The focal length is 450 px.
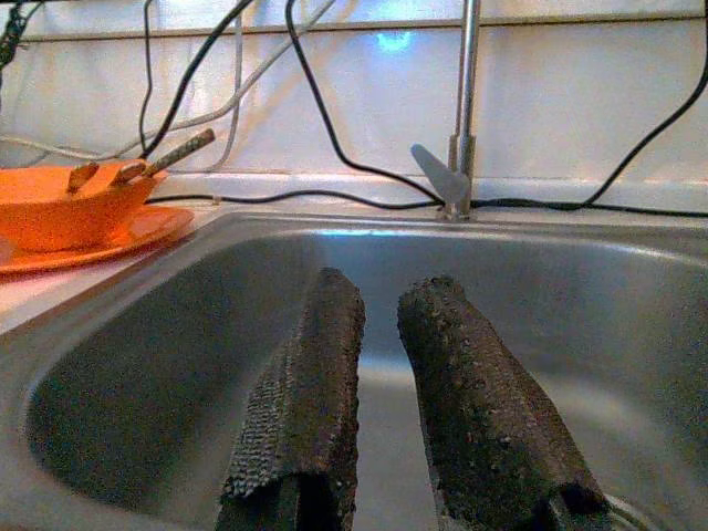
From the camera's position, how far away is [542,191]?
0.50m

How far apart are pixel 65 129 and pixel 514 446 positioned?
68.6 cm

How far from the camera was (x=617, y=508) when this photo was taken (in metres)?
0.36

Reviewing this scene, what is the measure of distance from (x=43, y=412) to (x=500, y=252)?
379 millimetres

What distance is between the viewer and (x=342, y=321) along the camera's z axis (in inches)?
3.13

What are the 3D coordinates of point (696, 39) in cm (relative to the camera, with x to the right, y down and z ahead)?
(33.4, -21.6, 43.1)

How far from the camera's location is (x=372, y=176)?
1.710 feet

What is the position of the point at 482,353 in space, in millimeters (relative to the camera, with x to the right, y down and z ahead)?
(21, 15, 70)

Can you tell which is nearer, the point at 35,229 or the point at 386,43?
the point at 35,229

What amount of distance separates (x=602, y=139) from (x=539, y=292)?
0.19 m

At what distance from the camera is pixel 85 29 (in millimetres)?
524

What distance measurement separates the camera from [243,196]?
1.836ft

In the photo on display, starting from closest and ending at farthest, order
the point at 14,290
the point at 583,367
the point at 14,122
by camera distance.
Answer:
the point at 14,290 → the point at 583,367 → the point at 14,122

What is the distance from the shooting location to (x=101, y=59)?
21.20 inches

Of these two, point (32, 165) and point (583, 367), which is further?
point (32, 165)

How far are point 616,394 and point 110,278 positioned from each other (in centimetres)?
45.6

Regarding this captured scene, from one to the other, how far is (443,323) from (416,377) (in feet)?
0.05

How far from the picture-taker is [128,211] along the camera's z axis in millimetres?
401

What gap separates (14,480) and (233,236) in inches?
11.97

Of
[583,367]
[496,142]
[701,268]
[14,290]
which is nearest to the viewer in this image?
[14,290]

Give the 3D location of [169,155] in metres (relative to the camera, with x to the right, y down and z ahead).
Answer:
(-0.150, -0.086, 0.361)

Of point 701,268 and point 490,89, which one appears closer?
point 701,268

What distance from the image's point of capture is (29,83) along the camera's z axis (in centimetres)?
56.6
